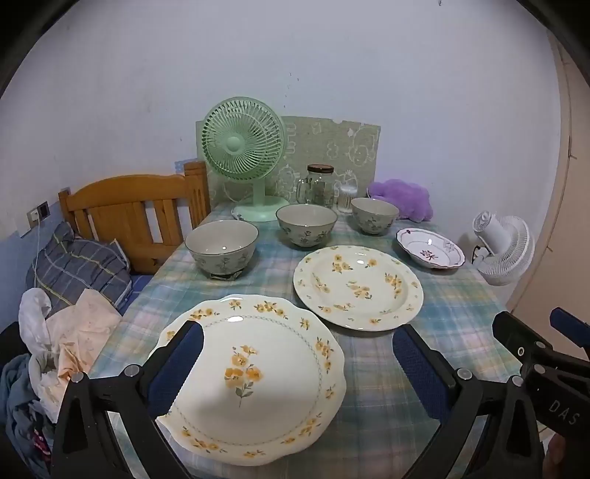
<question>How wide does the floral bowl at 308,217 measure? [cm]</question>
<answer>Around 10.4 centimeters</answer>
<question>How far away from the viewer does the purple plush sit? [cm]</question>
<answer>Around 62.2 centimeters</answer>
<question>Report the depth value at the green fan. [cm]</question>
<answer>Around 43.6 centimeters</answer>
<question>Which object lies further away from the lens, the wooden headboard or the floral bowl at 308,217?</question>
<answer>The wooden headboard</answer>
